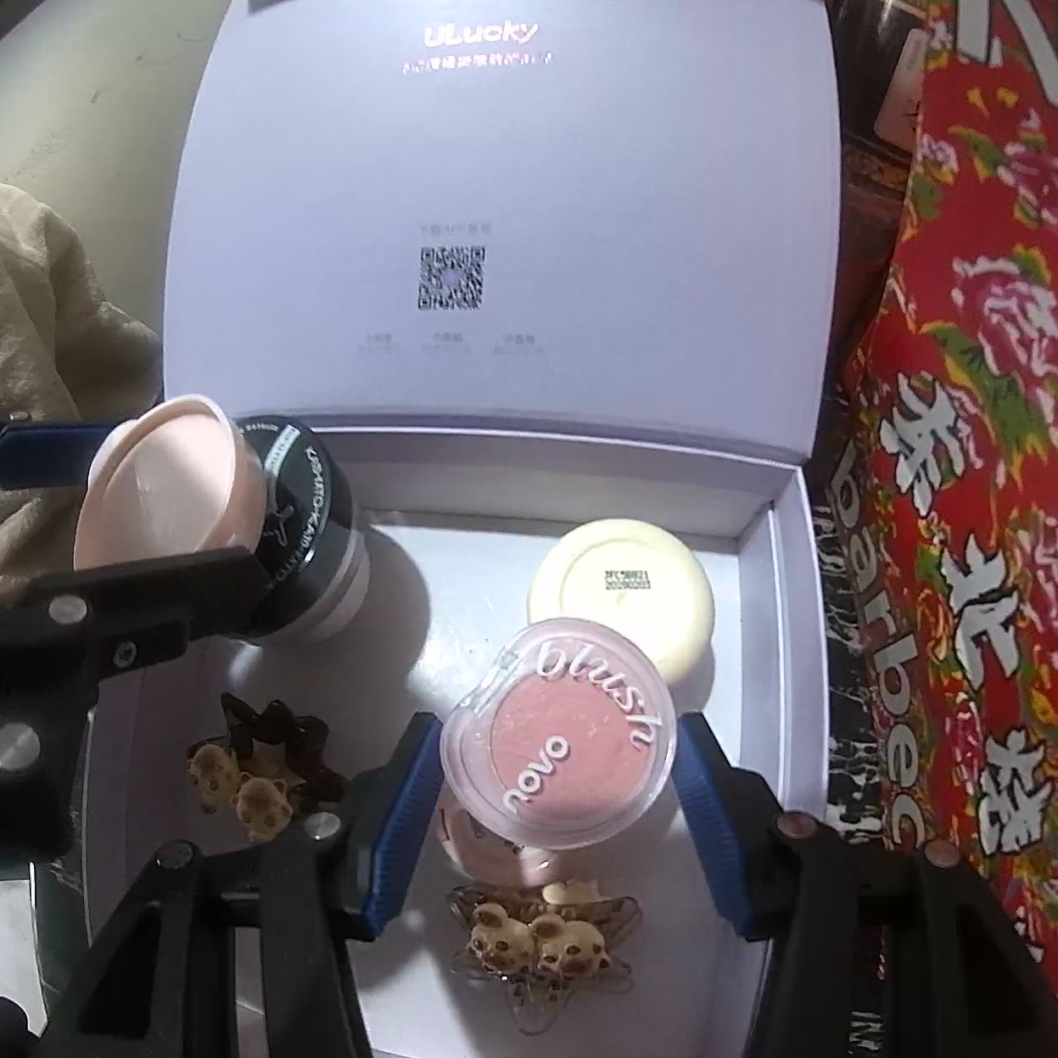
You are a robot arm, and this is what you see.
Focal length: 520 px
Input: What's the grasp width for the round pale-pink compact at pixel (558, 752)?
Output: roughly 4.8 cm
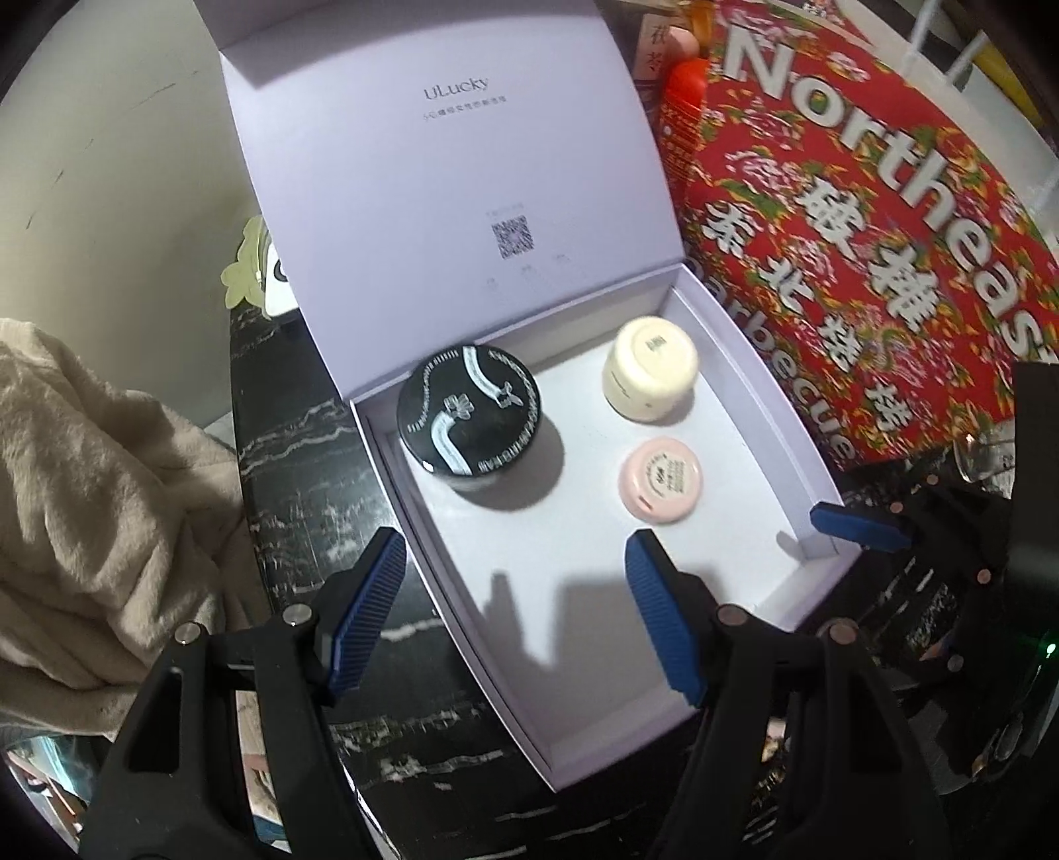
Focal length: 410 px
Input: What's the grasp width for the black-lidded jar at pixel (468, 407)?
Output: roughly 6.6 cm
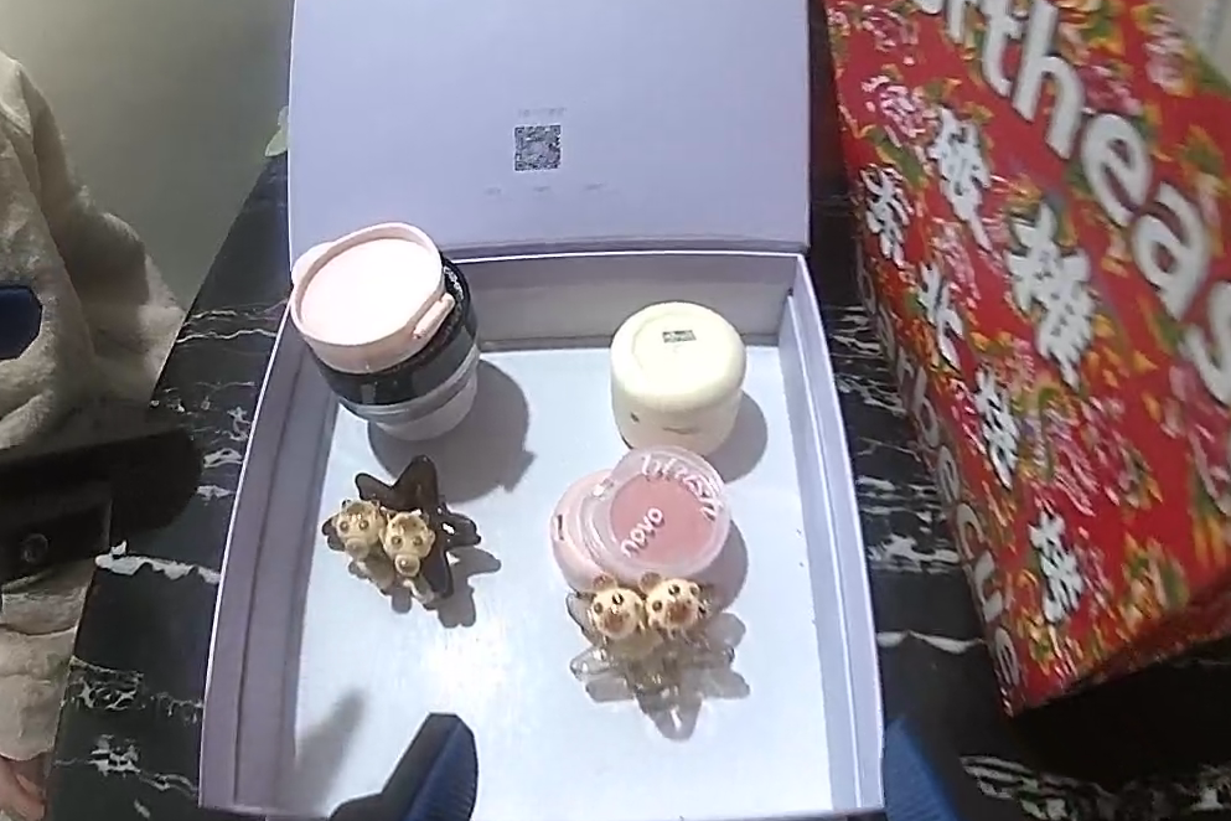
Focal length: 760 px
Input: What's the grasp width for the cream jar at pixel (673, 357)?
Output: roughly 5.0 cm
